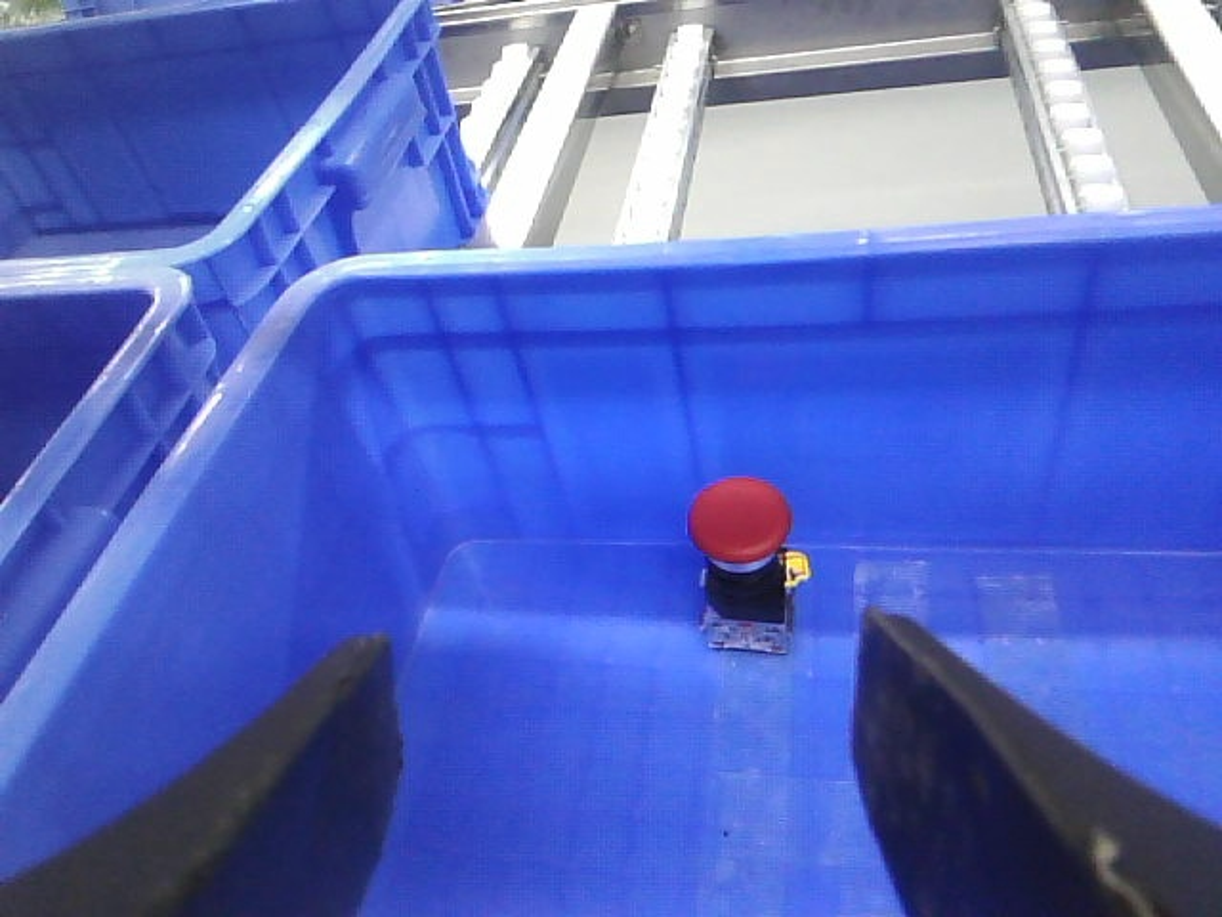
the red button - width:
3.7 centimetres
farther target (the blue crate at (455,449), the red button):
the blue crate
